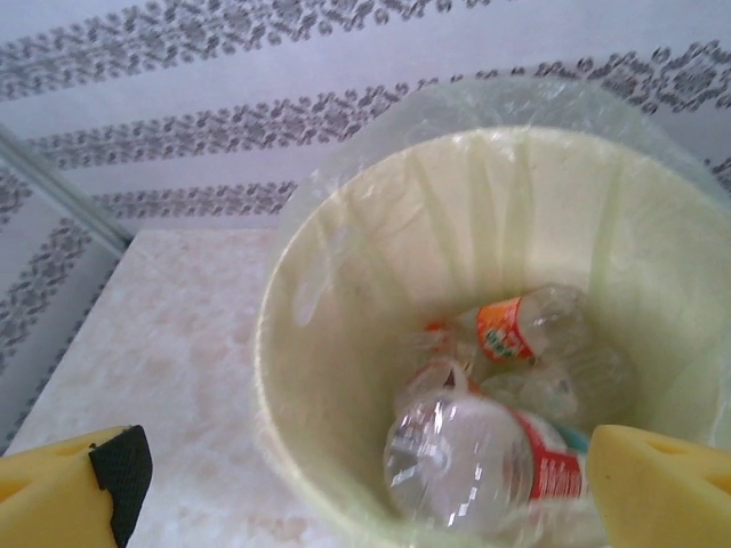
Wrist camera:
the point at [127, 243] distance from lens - 91.7 centimeters
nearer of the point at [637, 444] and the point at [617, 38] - The point at [637, 444]
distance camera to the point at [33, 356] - 78.2 centimeters
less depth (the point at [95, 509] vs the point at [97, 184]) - The point at [95, 509]
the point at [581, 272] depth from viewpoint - 36.6 centimeters
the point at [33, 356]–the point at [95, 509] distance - 89.2 centimeters
